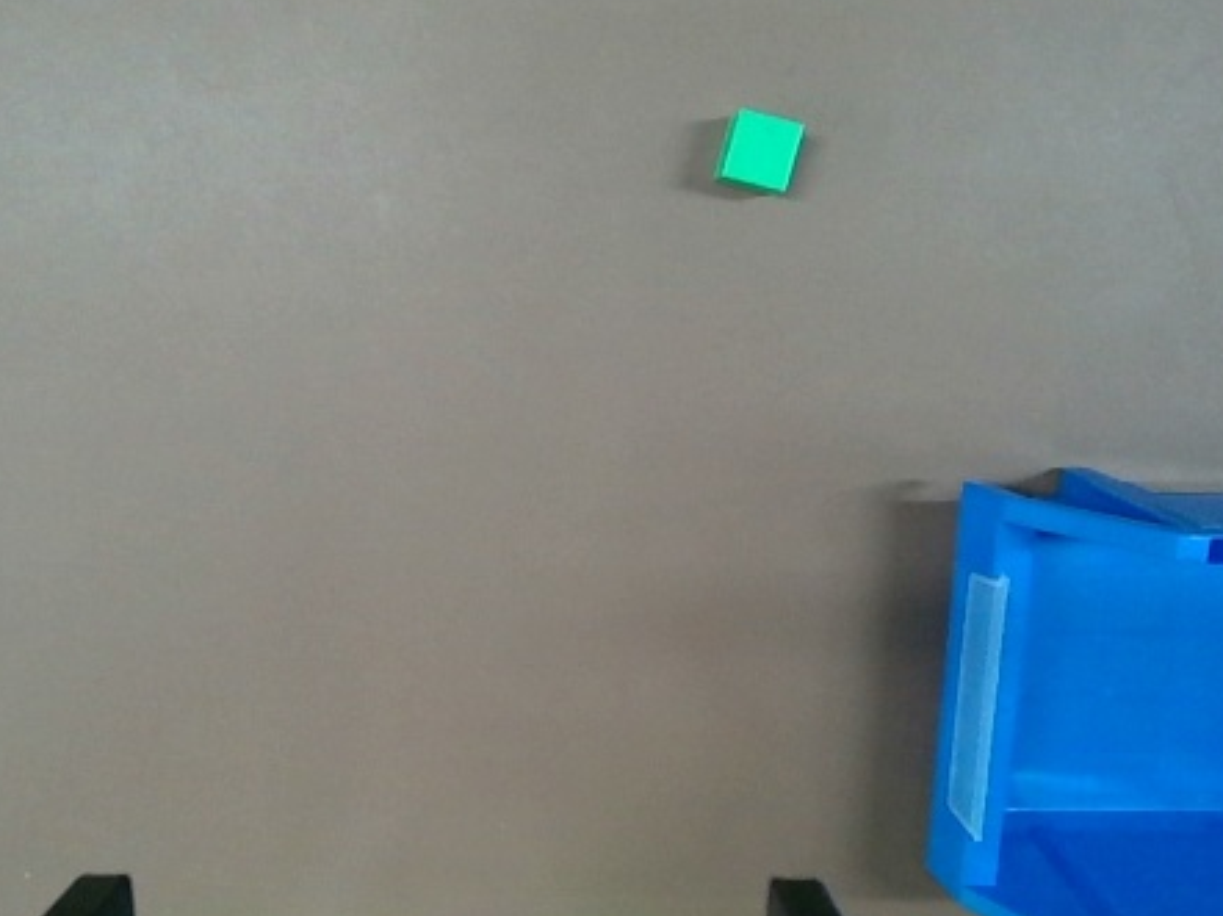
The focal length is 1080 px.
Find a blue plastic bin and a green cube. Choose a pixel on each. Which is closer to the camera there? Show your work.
Blue plastic bin: at (1166, 801), depth ≈ 67.4 cm
Green cube: at (762, 150), depth ≈ 56.4 cm
Compare the depths: 56.4 < 67.4
Closer to the camera: green cube
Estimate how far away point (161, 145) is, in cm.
60.4
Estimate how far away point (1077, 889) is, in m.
0.615
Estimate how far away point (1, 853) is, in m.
0.727
